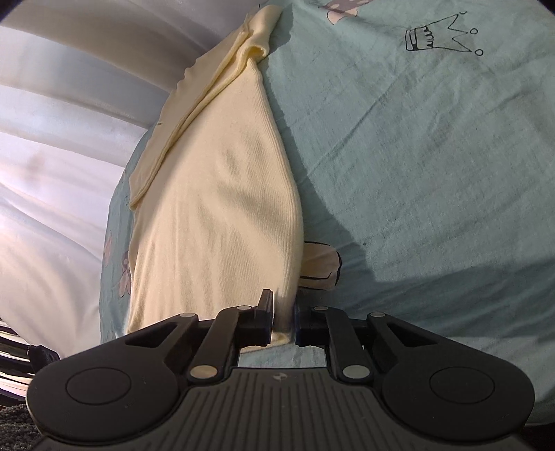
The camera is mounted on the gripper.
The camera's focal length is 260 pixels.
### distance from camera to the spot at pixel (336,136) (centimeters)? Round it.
The depth of the spot at pixel (336,136) is 16 cm.

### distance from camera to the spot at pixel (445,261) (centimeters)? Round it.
The depth of the spot at pixel (445,261) is 10 cm.

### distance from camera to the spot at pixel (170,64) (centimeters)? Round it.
The depth of the spot at pixel (170,64) is 49 cm.

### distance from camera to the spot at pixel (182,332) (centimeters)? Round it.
The depth of the spot at pixel (182,332) is 7 cm.

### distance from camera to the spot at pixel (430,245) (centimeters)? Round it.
The depth of the spot at pixel (430,245) is 11 cm.

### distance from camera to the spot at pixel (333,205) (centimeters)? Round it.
The depth of the spot at pixel (333,205) is 15 cm.

